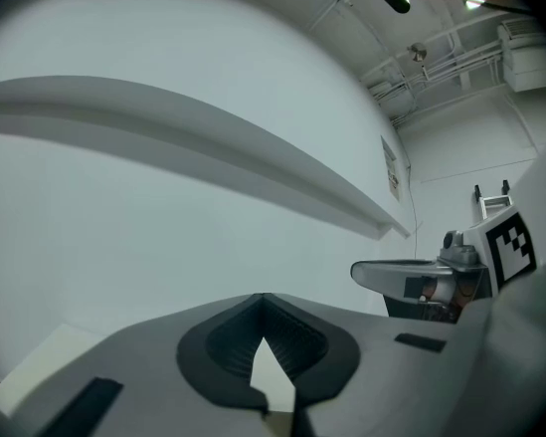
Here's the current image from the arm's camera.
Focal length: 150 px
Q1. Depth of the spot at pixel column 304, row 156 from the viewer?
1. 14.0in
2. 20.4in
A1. 2

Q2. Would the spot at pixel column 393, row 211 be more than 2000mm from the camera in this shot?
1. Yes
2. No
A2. 2

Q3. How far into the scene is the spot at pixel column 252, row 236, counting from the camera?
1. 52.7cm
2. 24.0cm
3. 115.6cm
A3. 1

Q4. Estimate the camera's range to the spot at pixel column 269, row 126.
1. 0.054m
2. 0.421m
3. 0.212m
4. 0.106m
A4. 2

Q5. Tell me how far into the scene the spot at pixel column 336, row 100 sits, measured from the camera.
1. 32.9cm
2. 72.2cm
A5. 2

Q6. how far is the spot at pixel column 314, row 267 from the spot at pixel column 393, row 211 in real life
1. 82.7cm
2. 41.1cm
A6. 1

